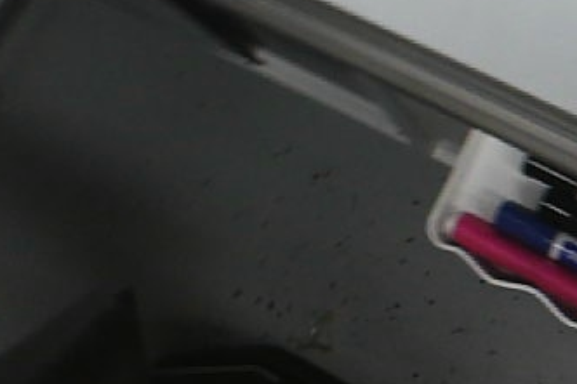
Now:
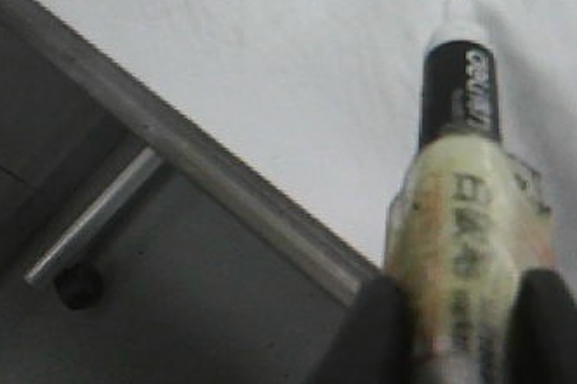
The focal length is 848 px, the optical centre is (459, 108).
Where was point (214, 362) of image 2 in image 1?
[95, 185]
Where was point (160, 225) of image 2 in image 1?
[15, 66]
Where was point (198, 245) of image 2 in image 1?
[59, 81]
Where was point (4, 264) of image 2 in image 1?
out of view
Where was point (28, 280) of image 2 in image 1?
out of view
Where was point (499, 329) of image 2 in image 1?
on the gripper
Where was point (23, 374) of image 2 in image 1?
out of view
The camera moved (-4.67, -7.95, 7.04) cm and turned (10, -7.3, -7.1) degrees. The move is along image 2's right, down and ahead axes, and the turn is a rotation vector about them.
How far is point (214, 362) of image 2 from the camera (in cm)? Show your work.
Same point in image 1: (95, 185)
Lens distortion: small
Corrected for the turn = (95, 185) rotated by (-10, 7.3, 7.1) degrees = (194, 292)
Parallax in y = 292 − 362 = -70 px
Pixels from centre = 292 − 108 = 184 px
Depth = (focal length × move down − pixels from centre × move ahead) / parallax = (848 × (-7.95) − 184 × 7.04) / (-70) = (-6741.6 − 1295.36) / (-70) = -8036.96 / (-70) = 114.8 cm
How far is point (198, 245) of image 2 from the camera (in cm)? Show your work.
Same point in image 1: (59, 81)
Lens distortion: small
Corrected for the turn = (59, 81) rotated by (-10, 7.3, 7.1) degrees = (180, 186)
Parallax in y = 186 − 245 = -59 px
Pixels from centre = 186 − 108 = 78 px
Depth = (focal length × move down − pixels from centre × move ahead) / parallax = (848 × (-7.95) − 78 × 7.04) / (-59) = (-6741.6 − 549.12) / (-59) = -7290.72 / (-59) = 123.6 cm
